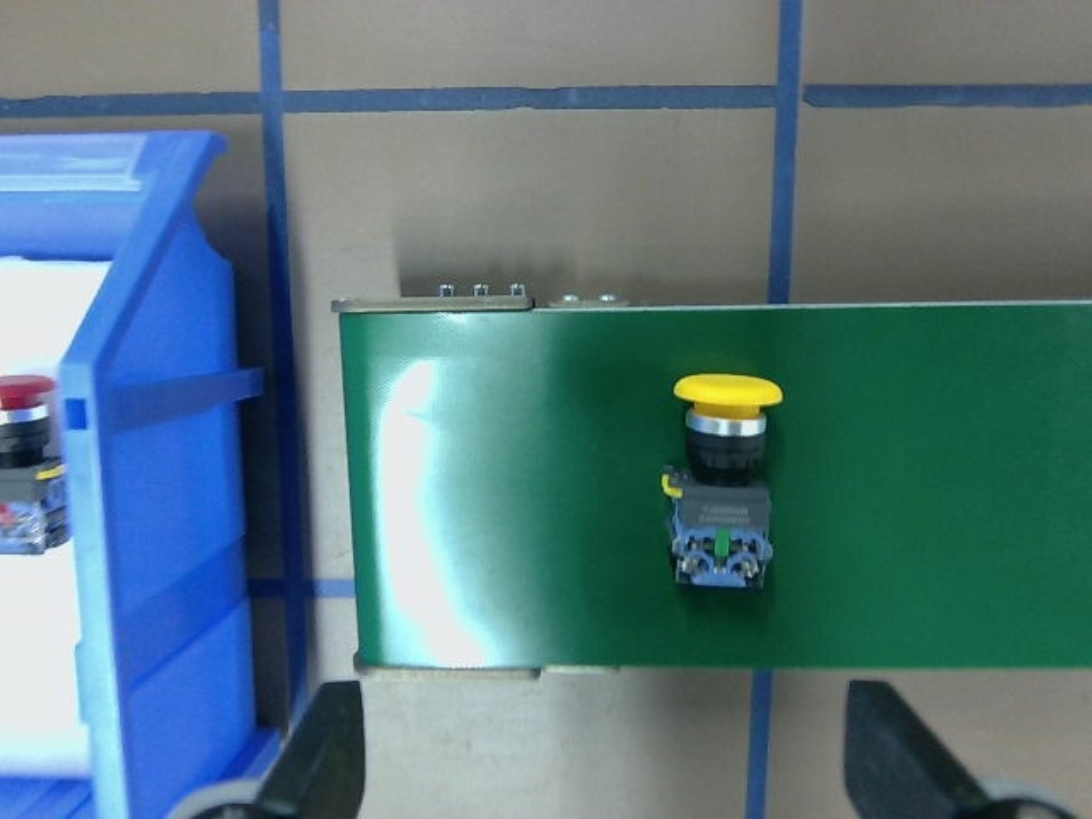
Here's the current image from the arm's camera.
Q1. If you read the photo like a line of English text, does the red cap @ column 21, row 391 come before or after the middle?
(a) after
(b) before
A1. b

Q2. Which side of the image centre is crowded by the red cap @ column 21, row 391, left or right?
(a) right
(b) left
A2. b

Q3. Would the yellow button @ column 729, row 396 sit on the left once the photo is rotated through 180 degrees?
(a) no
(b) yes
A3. b

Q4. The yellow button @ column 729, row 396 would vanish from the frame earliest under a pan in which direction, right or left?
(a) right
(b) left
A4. b

